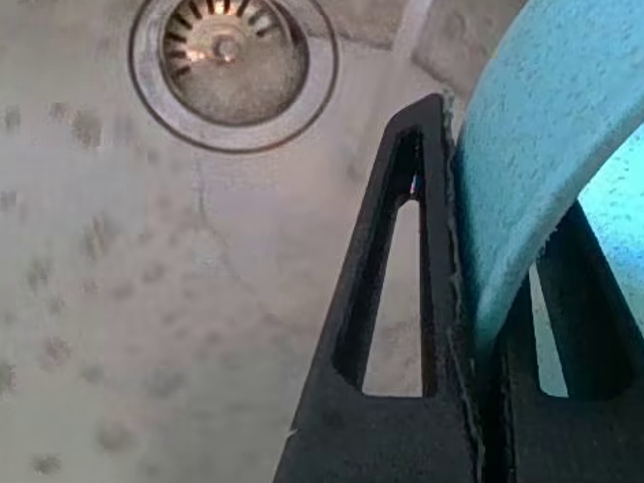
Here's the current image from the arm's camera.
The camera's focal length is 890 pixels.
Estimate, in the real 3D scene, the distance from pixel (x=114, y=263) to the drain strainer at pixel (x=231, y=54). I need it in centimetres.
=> ~14.3 centimetres.
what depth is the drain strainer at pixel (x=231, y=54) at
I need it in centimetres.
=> ~53.6 centimetres.
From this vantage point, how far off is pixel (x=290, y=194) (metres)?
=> ~0.527 metres.
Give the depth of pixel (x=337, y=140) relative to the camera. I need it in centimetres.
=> ~53.8 centimetres.
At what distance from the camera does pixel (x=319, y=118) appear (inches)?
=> ~21.2 inches.
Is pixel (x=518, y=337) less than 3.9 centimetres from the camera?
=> Nope.
